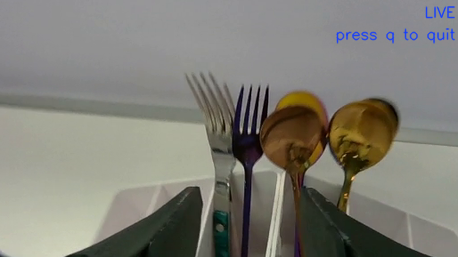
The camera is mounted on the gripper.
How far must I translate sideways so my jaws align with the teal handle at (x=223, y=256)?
left: 1.8 cm

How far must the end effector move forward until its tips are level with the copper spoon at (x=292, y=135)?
6.0 cm

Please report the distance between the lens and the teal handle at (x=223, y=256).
25.4 cm

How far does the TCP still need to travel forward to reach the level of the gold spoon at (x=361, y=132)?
6.4 cm

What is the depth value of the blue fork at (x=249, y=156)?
24.0 cm

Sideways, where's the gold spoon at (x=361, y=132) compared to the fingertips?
right: 6.8 cm

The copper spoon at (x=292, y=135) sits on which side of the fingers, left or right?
right

